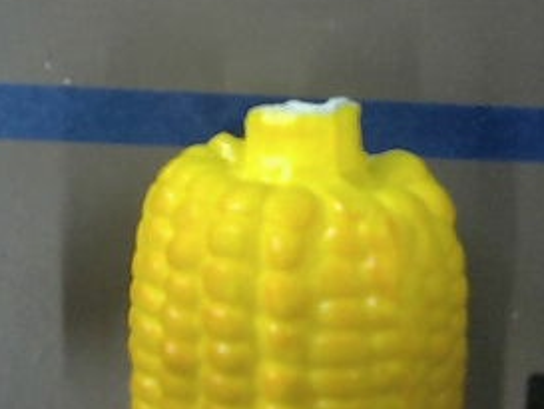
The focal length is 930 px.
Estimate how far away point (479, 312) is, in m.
0.17
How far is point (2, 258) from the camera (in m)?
0.17
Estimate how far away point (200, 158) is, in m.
0.14
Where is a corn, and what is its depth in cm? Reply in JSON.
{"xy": [299, 286], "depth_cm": 12.1}
